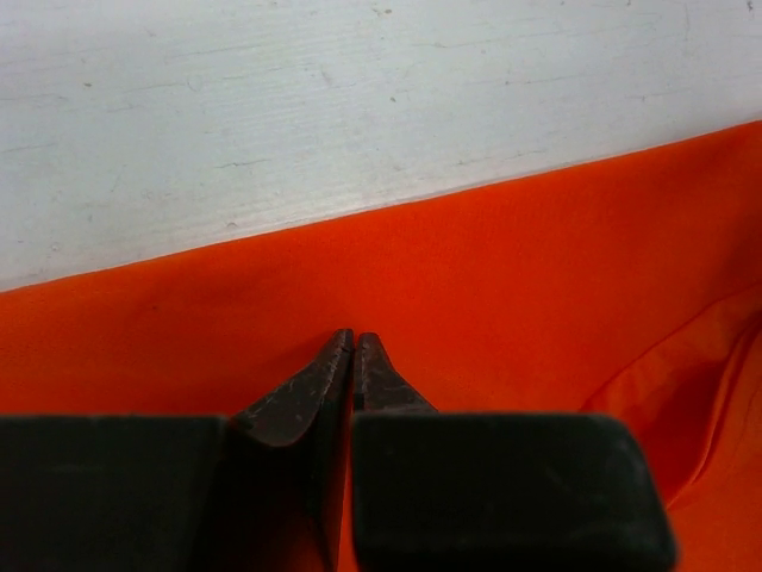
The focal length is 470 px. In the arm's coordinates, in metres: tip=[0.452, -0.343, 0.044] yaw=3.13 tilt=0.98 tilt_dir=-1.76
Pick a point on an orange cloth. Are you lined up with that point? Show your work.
Orange cloth: pixel (597, 285)
Spot straight below the gripper: (345, 341)
Gap right in the picture ≈ 0.104 m
Gap up in the picture ≈ 0.021 m
Picture right, in the arm's axes = (cos(yaw), sin(yaw)) = (cos(3.13), sin(3.13)) = (-1.000, 0.012)
Picture up, in the arm's axes = (-sin(yaw), cos(yaw)) = (-0.012, -1.000)
Move = gap right · picture right + gap up · picture up = 0.104 · (-1.000, 0.012) + 0.021 · (-0.012, -1.000) = (-0.104, -0.020) m
Goal = tip + move = (0.452, -0.343) + (-0.104, -0.020) = (0.348, -0.363) m
Distance to move = √((-0.104)² + (-0.020)²) = 0.106 m
Lined up (within 0.02 m)? 0.106 ≥ 0.02, so no
